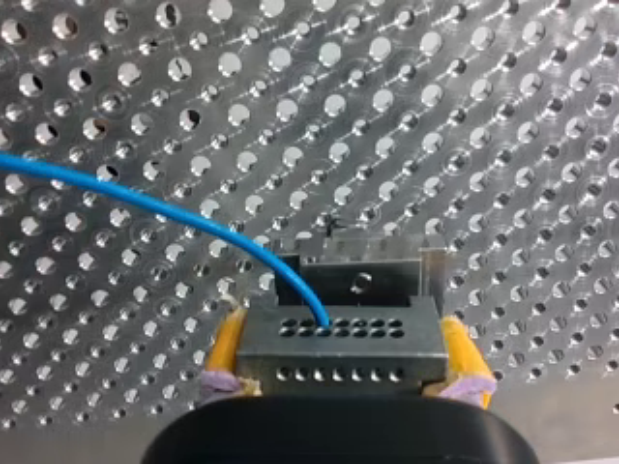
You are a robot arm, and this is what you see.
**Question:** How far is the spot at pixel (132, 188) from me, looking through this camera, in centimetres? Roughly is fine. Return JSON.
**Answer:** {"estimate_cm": 26}

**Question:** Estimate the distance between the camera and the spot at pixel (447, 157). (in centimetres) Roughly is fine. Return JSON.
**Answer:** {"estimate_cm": 25}

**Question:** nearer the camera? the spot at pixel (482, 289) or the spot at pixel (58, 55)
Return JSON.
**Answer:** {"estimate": "spot at pixel (58, 55)"}

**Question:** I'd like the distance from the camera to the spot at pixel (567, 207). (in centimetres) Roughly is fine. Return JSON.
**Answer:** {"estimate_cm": 26}

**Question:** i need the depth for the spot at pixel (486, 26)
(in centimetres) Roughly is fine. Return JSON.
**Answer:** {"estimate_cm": 23}

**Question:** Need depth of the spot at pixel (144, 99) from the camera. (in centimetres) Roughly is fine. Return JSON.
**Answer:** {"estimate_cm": 24}

